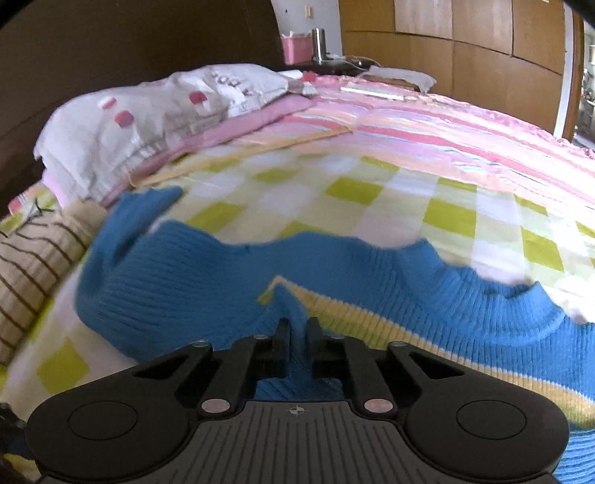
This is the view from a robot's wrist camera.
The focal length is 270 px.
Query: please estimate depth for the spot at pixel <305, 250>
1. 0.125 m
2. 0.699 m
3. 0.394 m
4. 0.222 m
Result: 4
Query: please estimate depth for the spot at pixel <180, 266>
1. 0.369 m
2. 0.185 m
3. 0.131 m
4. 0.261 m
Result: 2
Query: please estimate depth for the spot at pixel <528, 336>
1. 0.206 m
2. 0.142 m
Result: 2
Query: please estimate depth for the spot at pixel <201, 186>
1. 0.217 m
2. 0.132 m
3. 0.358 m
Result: 3
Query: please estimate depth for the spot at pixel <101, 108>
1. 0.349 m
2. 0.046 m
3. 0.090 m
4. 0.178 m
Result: 1
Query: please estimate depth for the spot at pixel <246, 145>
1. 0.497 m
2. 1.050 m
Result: 1
